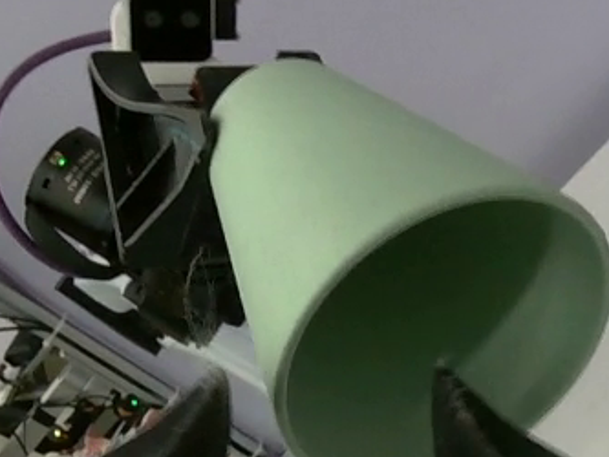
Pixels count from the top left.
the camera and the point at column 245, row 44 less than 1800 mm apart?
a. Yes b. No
a.
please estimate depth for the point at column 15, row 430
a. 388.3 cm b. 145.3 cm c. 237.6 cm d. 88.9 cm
d.
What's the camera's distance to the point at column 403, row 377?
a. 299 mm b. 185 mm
b.
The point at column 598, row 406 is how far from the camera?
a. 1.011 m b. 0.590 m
b.
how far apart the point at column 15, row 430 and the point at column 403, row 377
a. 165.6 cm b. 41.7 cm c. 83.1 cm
c.
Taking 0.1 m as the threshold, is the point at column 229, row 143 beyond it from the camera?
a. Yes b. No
a.
